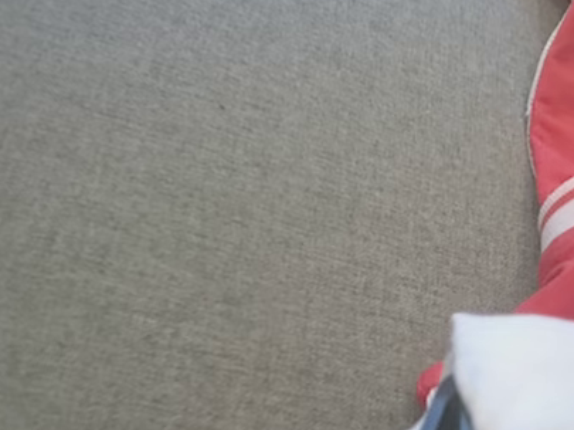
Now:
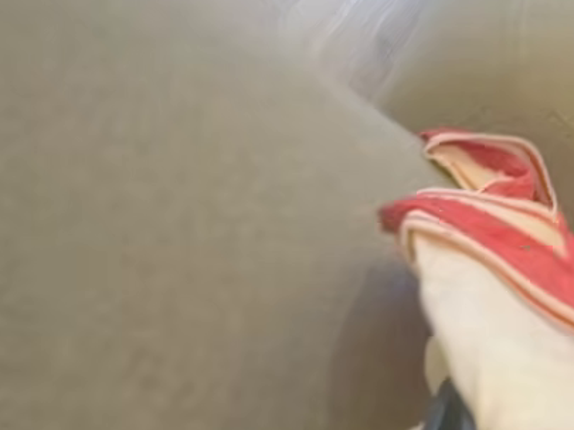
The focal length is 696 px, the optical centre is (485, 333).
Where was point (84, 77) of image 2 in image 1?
out of view
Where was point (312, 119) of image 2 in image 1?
out of view
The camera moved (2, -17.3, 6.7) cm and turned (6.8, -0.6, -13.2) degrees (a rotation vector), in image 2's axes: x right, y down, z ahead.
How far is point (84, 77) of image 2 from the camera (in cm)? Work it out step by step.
Same point in image 1: out of view, so can't triangulate
Depth by eye ≈ 21.0 cm
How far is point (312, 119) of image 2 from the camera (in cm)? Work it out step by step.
Same point in image 1: out of view, so can't triangulate
Depth by eye ≈ 25.8 cm
